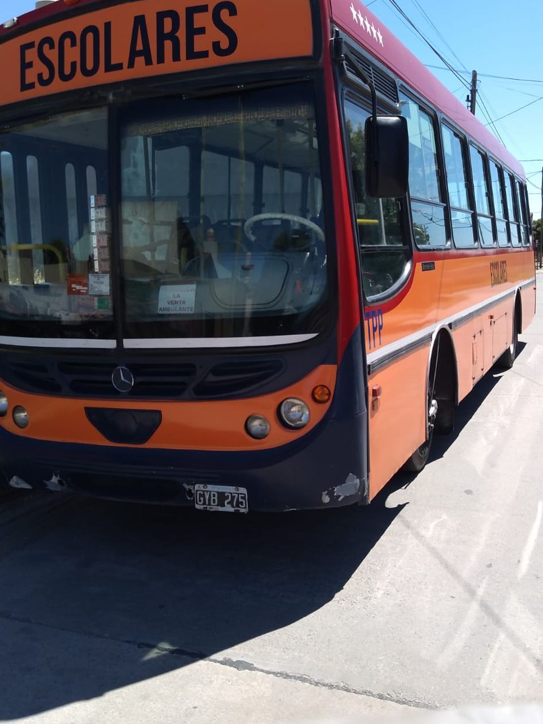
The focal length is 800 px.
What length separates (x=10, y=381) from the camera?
4522 mm

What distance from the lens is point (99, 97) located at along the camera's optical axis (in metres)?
4.14

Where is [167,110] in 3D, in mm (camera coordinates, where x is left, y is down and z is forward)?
(526, -1271, 4006)

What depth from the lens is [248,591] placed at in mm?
4190

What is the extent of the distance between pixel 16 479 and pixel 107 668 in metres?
1.48

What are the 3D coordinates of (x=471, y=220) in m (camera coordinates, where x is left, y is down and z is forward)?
(-1.91, -1.36, 7.51)

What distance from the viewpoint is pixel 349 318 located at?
12.6ft

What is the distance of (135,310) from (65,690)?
1797mm

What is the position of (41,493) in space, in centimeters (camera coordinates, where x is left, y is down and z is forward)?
(164, 93, 577)

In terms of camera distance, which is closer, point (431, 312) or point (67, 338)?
point (67, 338)

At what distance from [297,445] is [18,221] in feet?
6.90

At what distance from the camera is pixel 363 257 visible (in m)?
4.11

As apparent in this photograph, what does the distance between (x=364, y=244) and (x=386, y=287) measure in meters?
0.44

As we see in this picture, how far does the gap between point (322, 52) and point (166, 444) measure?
2073 mm

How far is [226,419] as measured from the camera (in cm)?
394

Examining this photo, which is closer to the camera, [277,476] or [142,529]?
[277,476]

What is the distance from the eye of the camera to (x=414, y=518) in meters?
5.24

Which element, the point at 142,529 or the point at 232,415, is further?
the point at 142,529

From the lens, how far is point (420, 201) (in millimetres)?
5494

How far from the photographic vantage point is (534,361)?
1181cm

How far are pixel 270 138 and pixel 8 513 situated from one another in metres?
3.14
